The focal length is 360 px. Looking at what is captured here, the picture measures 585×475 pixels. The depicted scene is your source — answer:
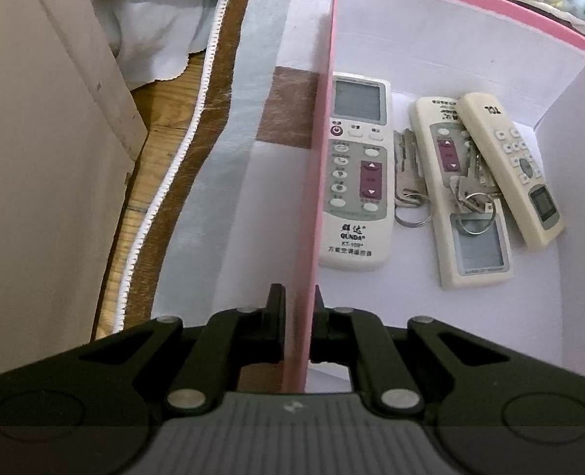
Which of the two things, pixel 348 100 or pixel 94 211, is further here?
pixel 348 100

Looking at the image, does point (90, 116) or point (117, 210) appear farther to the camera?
point (117, 210)

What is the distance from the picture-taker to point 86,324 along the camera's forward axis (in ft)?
0.640

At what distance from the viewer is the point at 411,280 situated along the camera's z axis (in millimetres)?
214

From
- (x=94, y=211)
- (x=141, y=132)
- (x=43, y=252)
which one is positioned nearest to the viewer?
(x=43, y=252)

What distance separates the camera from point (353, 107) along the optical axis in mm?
242

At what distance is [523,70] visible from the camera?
215mm

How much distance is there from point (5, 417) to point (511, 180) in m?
0.276

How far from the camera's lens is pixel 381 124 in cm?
24.0

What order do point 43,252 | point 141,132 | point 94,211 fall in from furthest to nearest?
point 141,132 → point 94,211 → point 43,252

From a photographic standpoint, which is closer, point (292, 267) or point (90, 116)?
point (90, 116)

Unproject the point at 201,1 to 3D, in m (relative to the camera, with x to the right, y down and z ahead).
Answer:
(-0.065, -0.168, 0.219)

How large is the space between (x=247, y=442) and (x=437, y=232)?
0.654 ft

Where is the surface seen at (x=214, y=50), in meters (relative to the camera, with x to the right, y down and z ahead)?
(-0.057, -0.138, 0.245)

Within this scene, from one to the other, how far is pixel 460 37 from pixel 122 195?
25.0cm

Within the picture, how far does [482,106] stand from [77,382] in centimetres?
28.4

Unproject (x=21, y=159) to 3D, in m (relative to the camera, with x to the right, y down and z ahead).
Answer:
(-0.115, -0.031, 0.124)

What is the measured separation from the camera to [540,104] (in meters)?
0.239

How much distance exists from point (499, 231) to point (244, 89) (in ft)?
0.672

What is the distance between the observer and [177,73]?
255mm

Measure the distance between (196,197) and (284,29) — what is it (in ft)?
0.469

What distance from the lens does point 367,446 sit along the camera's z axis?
51mm

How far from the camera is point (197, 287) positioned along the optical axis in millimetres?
209
